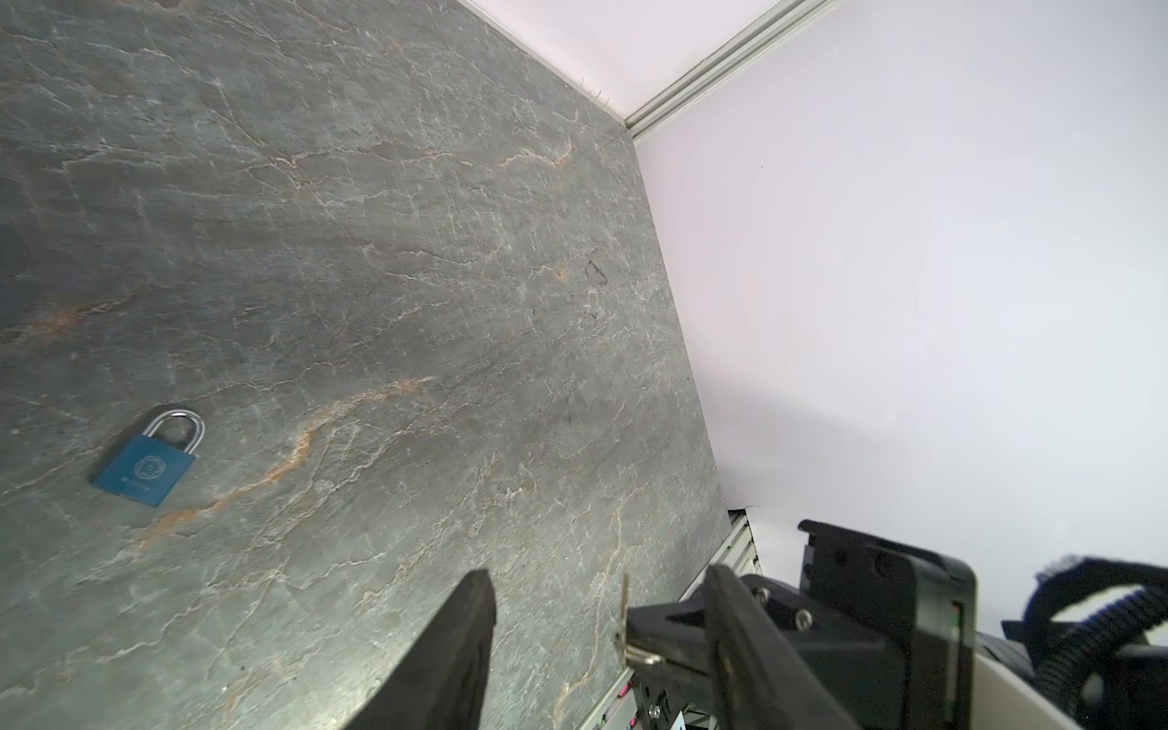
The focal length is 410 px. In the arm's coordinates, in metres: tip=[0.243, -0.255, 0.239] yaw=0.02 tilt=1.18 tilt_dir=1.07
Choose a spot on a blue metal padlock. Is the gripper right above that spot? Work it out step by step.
Blue metal padlock: at (147, 463)
Spot straight below the gripper: (263, 591)
Error right in the picture ≈ -0.064 m
Error up in the picture ≈ 0.050 m
Picture right, in the arm's axes = (cos(yaw), sin(yaw)) = (cos(0.02), sin(0.02)) = (1.000, 0.020)
Picture up, in the arm's axes = (-sin(yaw), cos(yaw)) = (-0.020, 1.000)
Move = error right × picture right + error up × picture up = -0.064 × (1.000, 0.020) + 0.050 × (-0.020, 1.000) = (-0.065, 0.049) m
Target = tip + move = (0.243, -0.255) + (-0.065, 0.049) = (0.178, -0.206) m
Length of the move = √((-0.065)² + 0.049²) = 0.081 m
Lined up (within 0.02 m)? 0.081 ≥ 0.02, so no
